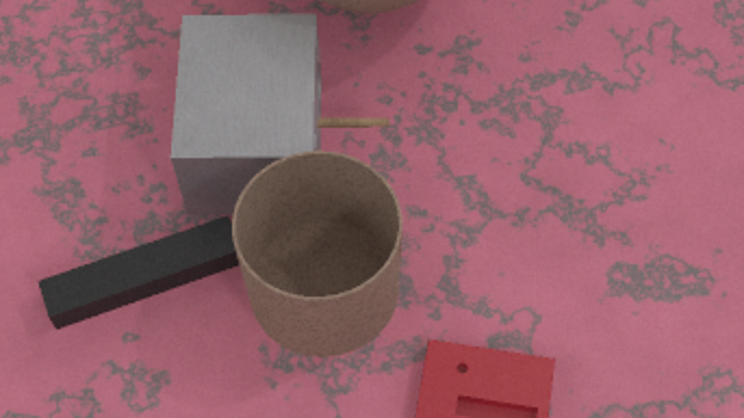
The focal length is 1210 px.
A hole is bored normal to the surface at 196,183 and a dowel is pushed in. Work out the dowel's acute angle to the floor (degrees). 0°.
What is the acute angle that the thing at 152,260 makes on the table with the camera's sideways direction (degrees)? 22°.
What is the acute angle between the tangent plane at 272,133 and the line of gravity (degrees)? 90°.
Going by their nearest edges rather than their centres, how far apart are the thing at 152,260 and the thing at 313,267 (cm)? 0.6cm.
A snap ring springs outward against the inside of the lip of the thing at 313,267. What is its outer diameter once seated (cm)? 8.1cm.
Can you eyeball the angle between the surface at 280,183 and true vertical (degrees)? 1°.
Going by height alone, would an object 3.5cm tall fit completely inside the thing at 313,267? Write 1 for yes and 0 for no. 1
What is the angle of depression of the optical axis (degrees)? 61°.
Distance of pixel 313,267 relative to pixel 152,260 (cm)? 8.7cm.
